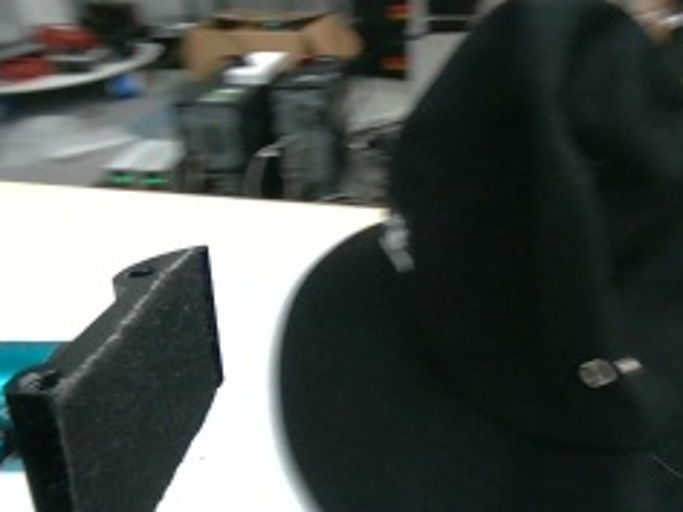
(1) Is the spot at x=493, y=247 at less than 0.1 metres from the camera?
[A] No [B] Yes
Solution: A
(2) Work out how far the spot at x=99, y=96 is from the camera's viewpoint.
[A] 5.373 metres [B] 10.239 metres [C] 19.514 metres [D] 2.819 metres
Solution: D
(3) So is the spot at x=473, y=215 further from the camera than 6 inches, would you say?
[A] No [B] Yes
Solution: B
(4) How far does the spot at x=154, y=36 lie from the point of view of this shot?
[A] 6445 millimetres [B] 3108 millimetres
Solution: B
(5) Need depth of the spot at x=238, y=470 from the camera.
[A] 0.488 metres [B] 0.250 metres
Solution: B
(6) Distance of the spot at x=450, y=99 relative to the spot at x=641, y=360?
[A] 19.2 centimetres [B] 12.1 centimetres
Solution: B
